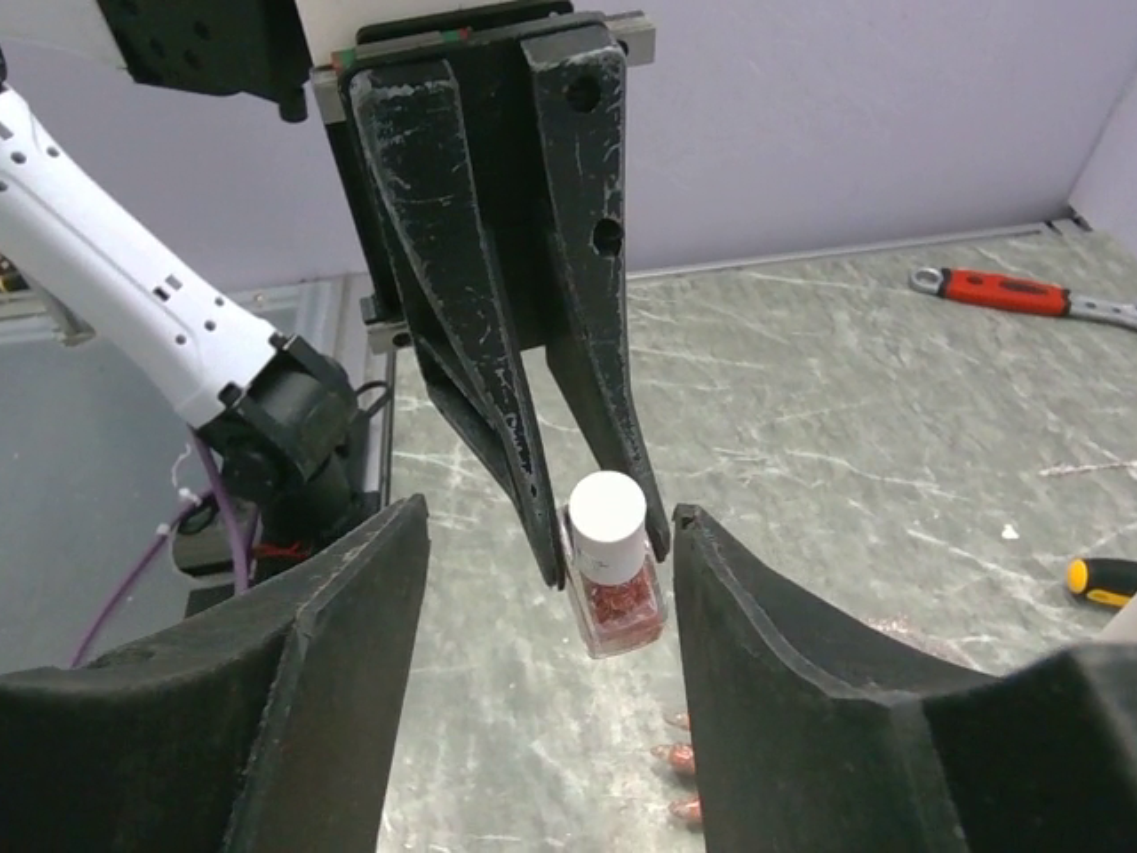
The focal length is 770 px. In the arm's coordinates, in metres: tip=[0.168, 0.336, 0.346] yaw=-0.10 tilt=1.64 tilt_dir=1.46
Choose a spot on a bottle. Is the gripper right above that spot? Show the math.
Bottle: at (612, 567)
Spot straight below the gripper: below the image
Gap right in the image ≈ 0.012 m
Gap up in the image ≈ 0.003 m
Image right, in the arm's axes = (cos(yaw), sin(yaw)) = (cos(-0.10), sin(-0.10)) = (0.995, -0.100)
Image up, in the arm's axes = (-sin(yaw), cos(yaw)) = (0.100, 0.995)
Move = gap right × image right + gap up × image up = 0.012 × (0.995, -0.100) + 0.003 × (0.100, 0.995) = (0.012, 0.002) m
New position = tip + move = (0.168, 0.336) + (0.012, 0.002) = (0.180, 0.338) m
Distance to move = √(0.012² + 0.002²) = 0.012 m
Lined up (within 0.02 m)? 0.012 < 0.02, so yes
